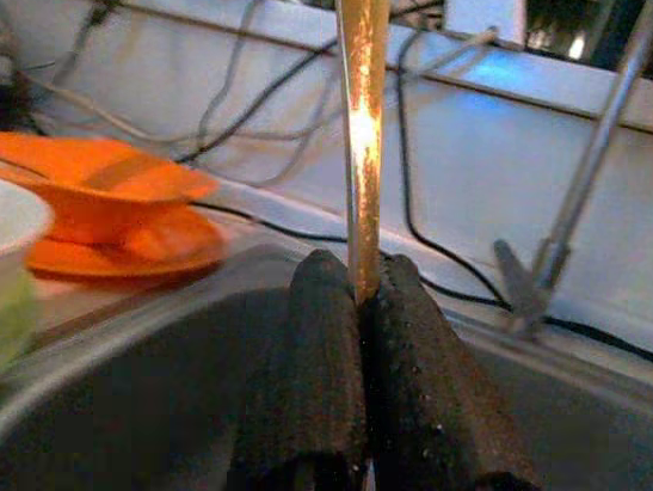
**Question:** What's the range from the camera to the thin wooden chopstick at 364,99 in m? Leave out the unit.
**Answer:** 0.087

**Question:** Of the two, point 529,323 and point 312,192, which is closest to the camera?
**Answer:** point 529,323

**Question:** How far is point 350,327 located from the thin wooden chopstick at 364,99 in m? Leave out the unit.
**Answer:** 0.042

